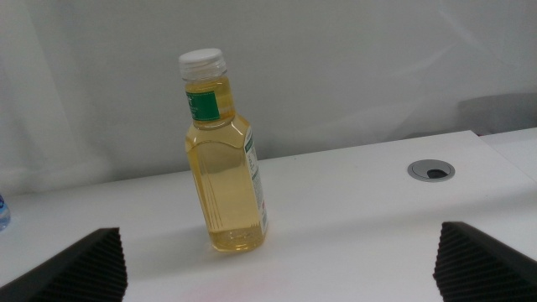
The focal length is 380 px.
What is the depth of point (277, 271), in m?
0.363
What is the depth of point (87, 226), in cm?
48.4
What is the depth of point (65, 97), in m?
0.538
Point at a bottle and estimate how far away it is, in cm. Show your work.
Pixel: (219, 145)
Edges: (188, 157), (253, 144)
Size in pixels = sqrt((253 - 188)**2 + (157 - 144)**2) = 66 px
Physical size ~ 6.1 cm
Depth = focal length * physical size / size in pixels = 380 * 6.1 / 66 = 35.1 cm
